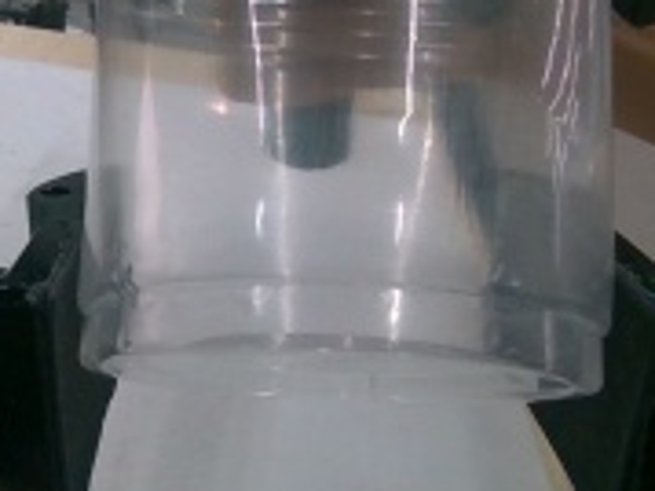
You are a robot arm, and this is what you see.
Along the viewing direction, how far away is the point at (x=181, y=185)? I'd say 7.6 centimetres.
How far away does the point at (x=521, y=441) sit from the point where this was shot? It's about 30.1 centimetres away.
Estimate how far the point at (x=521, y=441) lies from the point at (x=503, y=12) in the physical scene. It's about 24.7 centimetres.
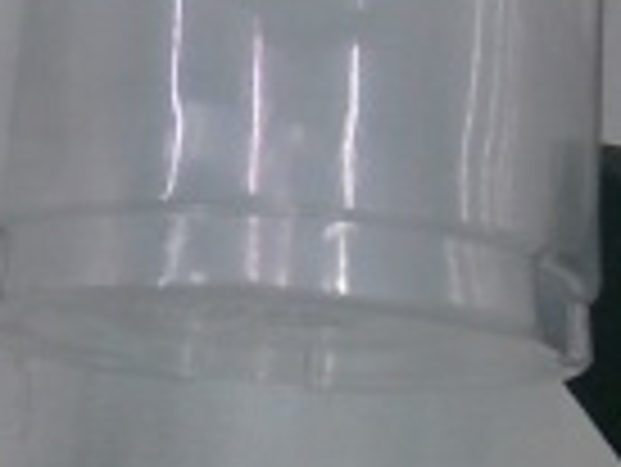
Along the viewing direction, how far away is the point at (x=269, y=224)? I'd say 9.1 centimetres.
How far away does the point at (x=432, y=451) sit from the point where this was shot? It's about 21.4 centimetres away.
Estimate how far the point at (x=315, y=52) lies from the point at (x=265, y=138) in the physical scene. It's about 0.9 centimetres.
